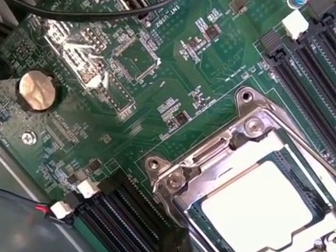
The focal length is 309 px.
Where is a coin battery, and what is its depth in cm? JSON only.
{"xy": [37, 90], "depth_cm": 15.6}
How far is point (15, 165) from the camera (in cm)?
17.5
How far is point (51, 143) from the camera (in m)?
0.170
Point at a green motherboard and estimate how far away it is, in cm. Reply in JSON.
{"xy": [158, 51], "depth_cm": 14.5}
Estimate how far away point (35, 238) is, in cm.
15.8
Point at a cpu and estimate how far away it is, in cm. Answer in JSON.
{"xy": [262, 203], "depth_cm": 15.0}
